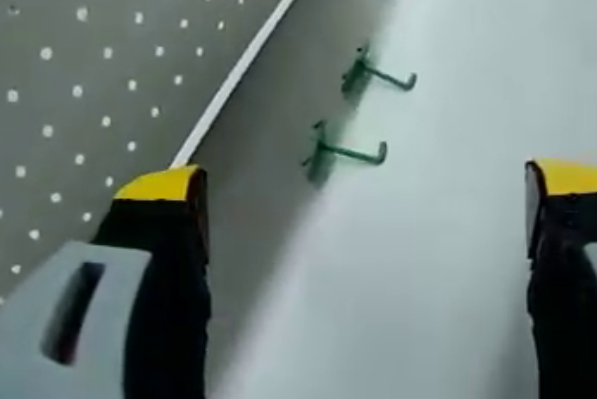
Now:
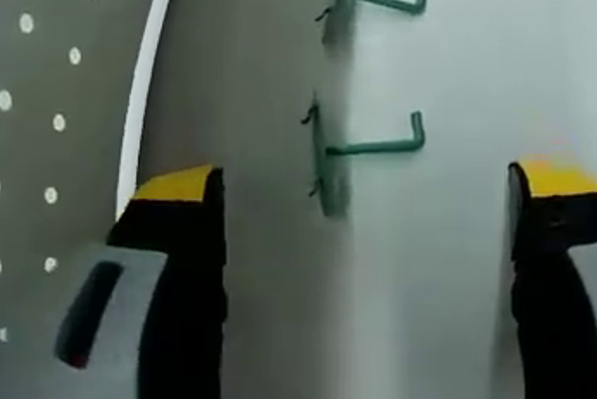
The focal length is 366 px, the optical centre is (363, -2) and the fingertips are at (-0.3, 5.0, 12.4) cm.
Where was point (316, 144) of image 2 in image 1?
[318, 138]
